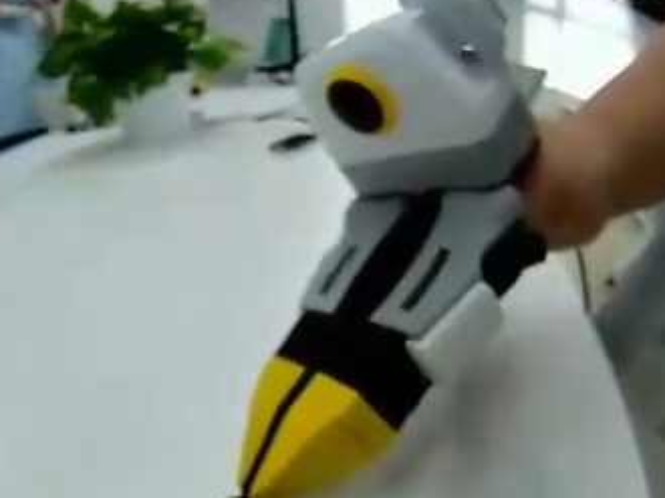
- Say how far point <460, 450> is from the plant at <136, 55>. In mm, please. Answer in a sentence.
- In the real scene, point <460, 450> and the plant at <136, 55> are separated by 713 millimetres, point to point.
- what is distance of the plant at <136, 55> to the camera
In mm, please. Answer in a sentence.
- The camera sees the plant at <136, 55> at a depth of 615 millimetres.
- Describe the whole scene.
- A hand at the right holds a grey, black and yellow device with a pointed yellow tip over a white table. A leafy green plant in a white pot stands in the background at the upper left, and a small dark object lies on the table behind the device. The picture is blurry, with bright light at the top right.
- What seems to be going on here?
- Holding a gripper-like device over a table
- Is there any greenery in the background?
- Yes, a leafy plant.
